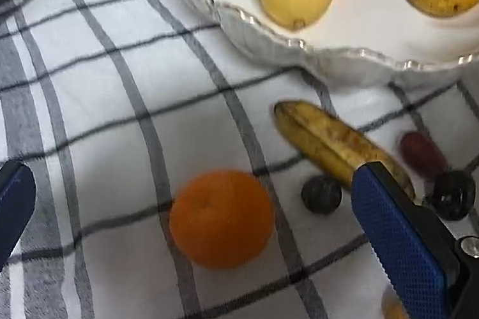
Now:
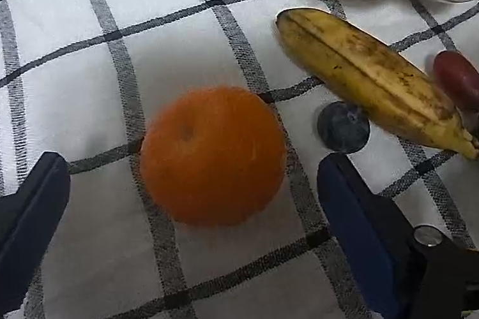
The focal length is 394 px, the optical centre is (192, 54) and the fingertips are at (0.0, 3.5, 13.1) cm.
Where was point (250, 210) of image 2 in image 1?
[248, 256]
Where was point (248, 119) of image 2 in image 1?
[247, 195]
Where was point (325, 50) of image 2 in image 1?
[309, 136]
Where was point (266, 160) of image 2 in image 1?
[260, 220]
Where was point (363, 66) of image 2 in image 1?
[337, 149]
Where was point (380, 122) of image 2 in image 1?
[349, 191]
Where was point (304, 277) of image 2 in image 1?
[287, 304]
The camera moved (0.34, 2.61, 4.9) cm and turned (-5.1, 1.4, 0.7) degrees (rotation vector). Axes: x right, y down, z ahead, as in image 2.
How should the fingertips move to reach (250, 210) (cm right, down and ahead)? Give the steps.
In image 1: (248, 256)
Lens distortion: too large to triangulate
Depth by eye ≈ 11.2 cm
Right of the camera ≈ 1.7 cm
Down from the camera ≈ 4.7 cm
From the fingertips = (right, down, depth) - fingertips = (1.7, 4.7, 11.2) - (0.0, 3.5, 13.1) = (1.7, 1.2, -1.9) cm
Is that point where the fingertips would close? yes
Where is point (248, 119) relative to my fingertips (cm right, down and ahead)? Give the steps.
In image 1: (247, 195)
Lens distortion: too large to triangulate
Depth by eye ≈ 11.6 cm
Right of the camera = (x - centre x) × depth / focal length = (248 - 192) × 11.6 / 394 = 1.6 cm
Down from the camera = (y - centre y) × depth / focal length = (119 - 54) × 11.6 / 394 = 1.9 cm
From the fingertips = (right, down, depth) - fingertips = (1.6, 1.9, 11.6) - (0.0, 3.5, 13.1) = (1.6, -1.6, -1.5) cm
Is that point where the fingertips would close? no
